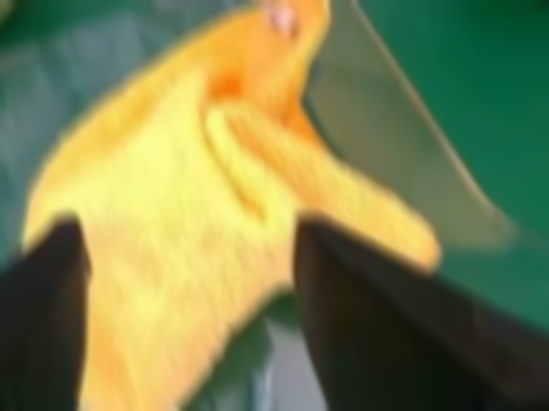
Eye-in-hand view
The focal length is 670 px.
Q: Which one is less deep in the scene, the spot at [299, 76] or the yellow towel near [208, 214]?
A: The yellow towel near [208, 214].
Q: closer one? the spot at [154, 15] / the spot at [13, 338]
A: The spot at [13, 338].
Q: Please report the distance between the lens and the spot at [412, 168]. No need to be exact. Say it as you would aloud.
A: Thirty-two centimetres.
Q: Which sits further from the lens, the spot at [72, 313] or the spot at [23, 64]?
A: The spot at [23, 64].
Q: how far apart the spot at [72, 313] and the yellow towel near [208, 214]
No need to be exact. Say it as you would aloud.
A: Eleven centimetres.
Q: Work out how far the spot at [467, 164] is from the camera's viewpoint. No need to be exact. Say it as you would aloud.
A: Thirty-two centimetres.
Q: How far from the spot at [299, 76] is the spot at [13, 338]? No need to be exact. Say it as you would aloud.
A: Nineteen centimetres.
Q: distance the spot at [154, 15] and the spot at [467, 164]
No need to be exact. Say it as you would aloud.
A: Seventeen centimetres.
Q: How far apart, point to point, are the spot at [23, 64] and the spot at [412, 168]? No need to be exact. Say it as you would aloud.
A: Twenty centimetres.
